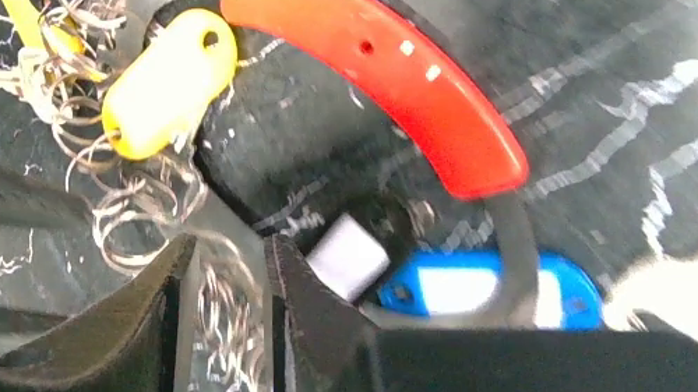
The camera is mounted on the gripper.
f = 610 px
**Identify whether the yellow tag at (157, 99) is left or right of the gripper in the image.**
left

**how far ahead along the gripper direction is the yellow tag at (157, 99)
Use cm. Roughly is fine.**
3

